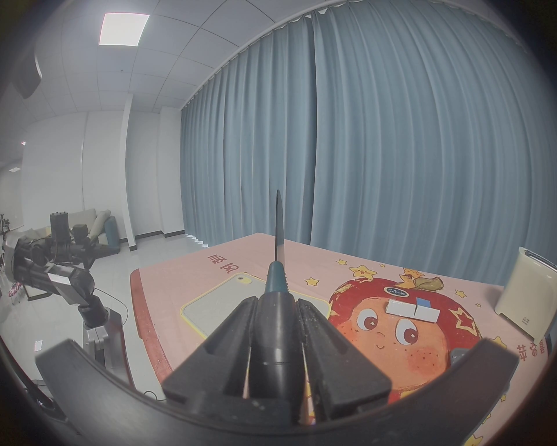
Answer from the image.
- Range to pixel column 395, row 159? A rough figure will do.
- 72 centimetres
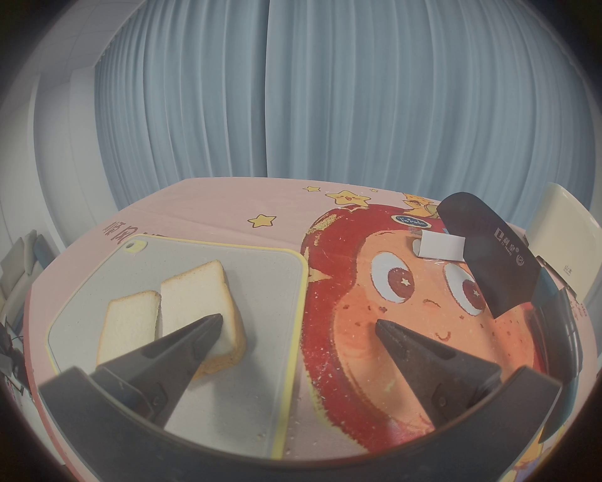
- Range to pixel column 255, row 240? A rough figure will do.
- 17 centimetres
